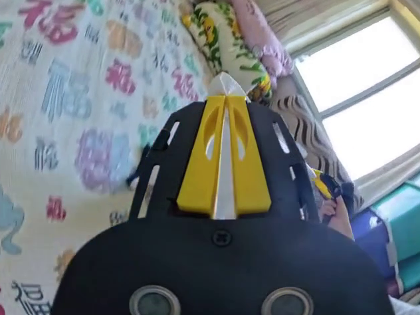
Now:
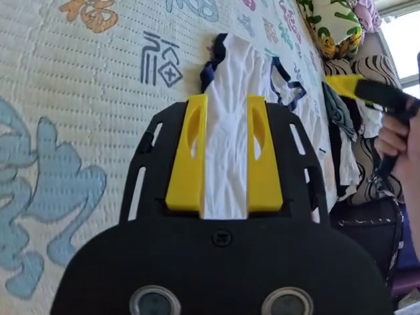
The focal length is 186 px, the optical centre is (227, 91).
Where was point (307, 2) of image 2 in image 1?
[216, 58]
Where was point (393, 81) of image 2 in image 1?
[306, 118]
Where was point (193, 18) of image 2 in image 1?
[68, 121]
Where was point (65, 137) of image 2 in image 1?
[6, 195]
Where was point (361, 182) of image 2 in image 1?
hidden
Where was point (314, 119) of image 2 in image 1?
hidden
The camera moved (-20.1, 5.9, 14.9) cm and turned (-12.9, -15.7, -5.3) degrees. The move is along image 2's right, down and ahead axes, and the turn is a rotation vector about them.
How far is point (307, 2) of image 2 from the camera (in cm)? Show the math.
In image 1: (216, 58)
Lens distortion: too large to triangulate
Depth ≈ 100.8 cm
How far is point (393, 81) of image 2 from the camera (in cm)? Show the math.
In image 1: (306, 118)
Lens distortion: too large to triangulate
Depth ≈ 90.4 cm
